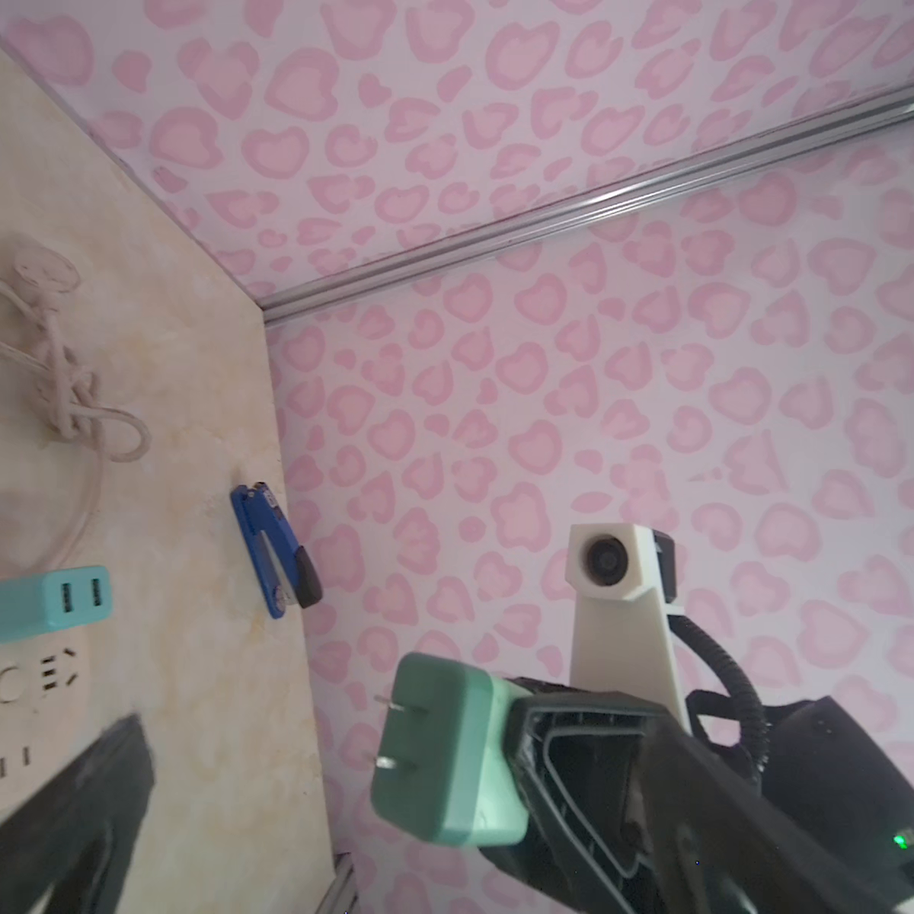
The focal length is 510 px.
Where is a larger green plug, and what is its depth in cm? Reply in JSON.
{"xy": [442, 791], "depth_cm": 13.0}
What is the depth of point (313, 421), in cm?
78.6
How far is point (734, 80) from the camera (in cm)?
58.5
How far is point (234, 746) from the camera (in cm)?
46.9
